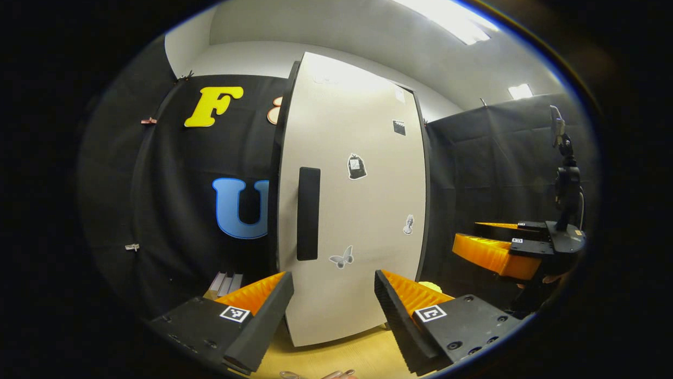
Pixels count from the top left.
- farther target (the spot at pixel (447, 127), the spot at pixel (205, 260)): The spot at pixel (447, 127)
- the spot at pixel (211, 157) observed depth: 64.9 cm
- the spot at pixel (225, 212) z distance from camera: 65.3 cm
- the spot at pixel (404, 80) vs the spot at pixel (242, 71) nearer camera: The spot at pixel (242, 71)
